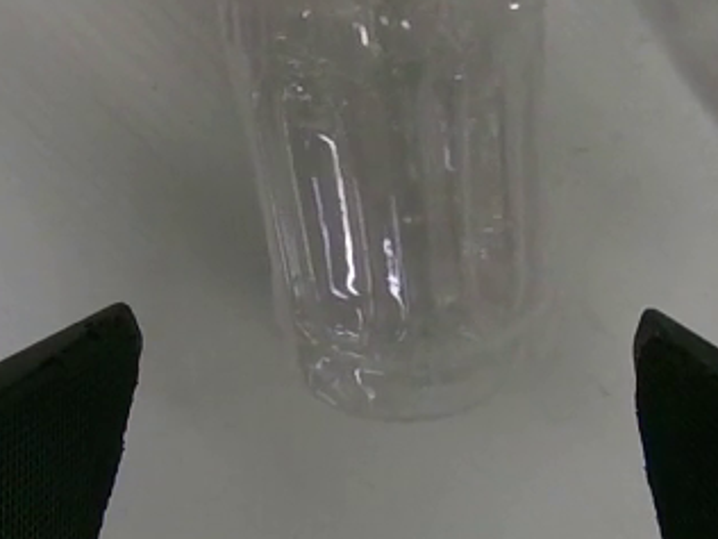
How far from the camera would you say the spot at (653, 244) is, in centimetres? 22.5 cm
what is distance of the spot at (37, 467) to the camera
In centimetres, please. 11.6 cm
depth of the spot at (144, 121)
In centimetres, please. 22.8 cm
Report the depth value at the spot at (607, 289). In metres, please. 0.234 m
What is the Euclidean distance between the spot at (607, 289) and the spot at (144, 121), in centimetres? 12.8 cm
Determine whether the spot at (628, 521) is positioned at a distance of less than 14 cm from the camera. no
